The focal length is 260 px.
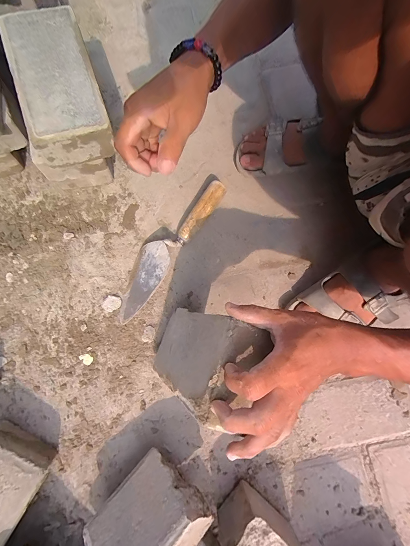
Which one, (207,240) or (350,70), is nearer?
(350,70)

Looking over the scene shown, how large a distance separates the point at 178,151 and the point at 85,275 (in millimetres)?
317

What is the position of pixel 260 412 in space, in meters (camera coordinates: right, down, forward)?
(0.045, 0.114, 0.219)

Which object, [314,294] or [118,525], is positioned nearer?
[118,525]

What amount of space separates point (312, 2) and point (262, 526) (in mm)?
554

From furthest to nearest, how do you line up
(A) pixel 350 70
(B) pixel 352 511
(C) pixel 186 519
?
(B) pixel 352 511 > (C) pixel 186 519 > (A) pixel 350 70

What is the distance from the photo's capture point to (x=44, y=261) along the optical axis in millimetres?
462

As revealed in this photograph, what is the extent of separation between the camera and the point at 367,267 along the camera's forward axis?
43.1 centimetres

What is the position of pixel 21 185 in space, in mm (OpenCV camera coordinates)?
(-355, -170, 474)

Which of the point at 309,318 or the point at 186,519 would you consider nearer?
the point at 309,318

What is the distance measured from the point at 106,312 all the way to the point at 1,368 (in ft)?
0.625

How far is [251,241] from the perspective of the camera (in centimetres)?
50.5

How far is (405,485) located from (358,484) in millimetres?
70

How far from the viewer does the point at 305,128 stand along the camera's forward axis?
45.6 centimetres

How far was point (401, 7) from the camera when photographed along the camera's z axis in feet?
0.581

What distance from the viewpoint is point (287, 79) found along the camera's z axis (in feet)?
1.822

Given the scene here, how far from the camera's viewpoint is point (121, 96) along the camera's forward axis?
21.10 inches

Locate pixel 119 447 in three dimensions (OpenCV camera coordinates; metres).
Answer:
(-0.141, 0.283, 0.425)

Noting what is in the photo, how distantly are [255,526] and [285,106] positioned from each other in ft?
2.342

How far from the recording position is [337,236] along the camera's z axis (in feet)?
1.626

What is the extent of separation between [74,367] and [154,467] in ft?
0.667

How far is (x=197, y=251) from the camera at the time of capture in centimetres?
49.2

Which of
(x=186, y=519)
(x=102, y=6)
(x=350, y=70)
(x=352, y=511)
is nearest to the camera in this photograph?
(x=350, y=70)
